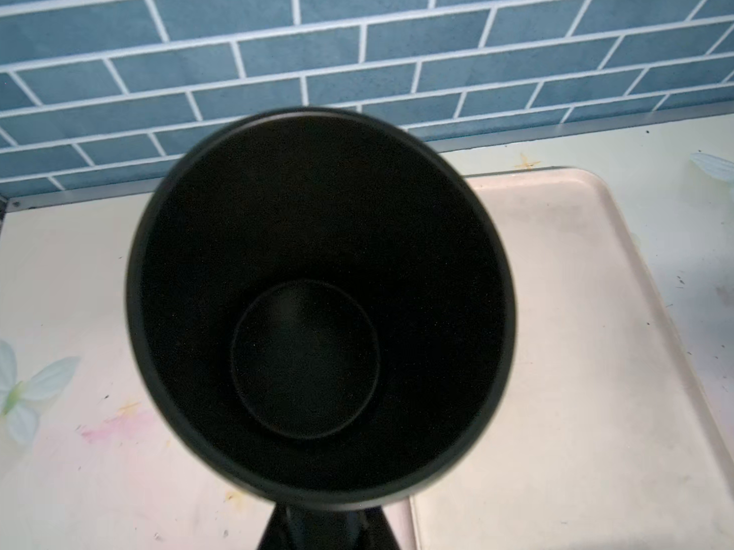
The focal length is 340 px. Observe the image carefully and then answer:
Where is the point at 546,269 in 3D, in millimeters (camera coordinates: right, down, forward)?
(188, -3, 388)

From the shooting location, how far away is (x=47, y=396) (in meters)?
0.295

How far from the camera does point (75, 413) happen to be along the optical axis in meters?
0.291

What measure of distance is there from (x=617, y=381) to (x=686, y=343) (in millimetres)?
87

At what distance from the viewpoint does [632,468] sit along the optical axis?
1.022 ft

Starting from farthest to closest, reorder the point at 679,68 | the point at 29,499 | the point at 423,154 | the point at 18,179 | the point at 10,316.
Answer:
the point at 679,68 > the point at 18,179 > the point at 10,316 > the point at 29,499 > the point at 423,154

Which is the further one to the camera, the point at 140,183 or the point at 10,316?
the point at 140,183

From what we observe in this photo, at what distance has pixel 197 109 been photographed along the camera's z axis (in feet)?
1.207

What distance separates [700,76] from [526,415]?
46.0 cm

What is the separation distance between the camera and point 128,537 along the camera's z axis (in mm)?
254

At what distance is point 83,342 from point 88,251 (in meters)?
0.106

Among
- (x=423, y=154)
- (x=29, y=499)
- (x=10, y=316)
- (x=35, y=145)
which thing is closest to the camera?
(x=423, y=154)

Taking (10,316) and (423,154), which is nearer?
(423,154)

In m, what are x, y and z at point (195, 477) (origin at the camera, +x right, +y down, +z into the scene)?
(-0.157, 0.173, 0.278)

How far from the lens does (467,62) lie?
1.306ft

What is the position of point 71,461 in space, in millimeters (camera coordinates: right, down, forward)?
(-280, 164, 273)

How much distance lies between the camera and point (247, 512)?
0.270 m

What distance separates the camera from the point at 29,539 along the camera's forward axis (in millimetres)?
245

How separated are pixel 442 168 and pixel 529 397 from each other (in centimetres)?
31.2

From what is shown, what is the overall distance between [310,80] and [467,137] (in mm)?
226

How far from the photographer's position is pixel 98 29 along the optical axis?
285 millimetres

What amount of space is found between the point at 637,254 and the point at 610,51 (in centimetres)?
21.1

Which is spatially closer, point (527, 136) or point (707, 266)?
point (707, 266)
